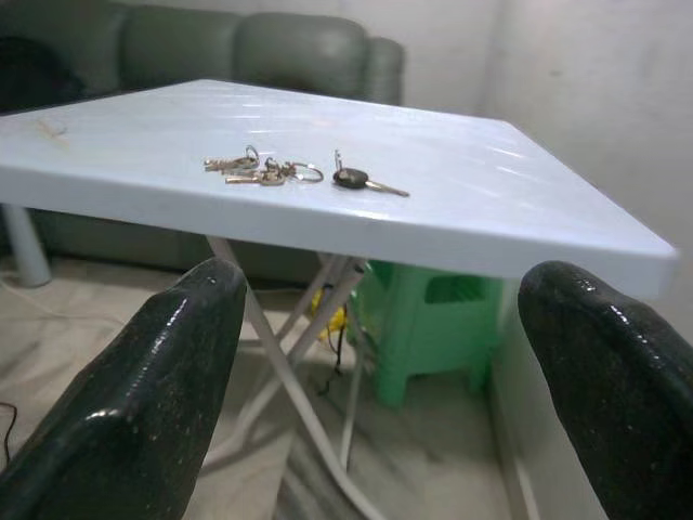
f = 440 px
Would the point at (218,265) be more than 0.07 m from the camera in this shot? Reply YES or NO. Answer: YES
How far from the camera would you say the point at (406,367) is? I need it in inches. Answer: 42.0 in
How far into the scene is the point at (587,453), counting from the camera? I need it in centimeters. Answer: 7.7 cm
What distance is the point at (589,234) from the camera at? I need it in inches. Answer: 15.4 in
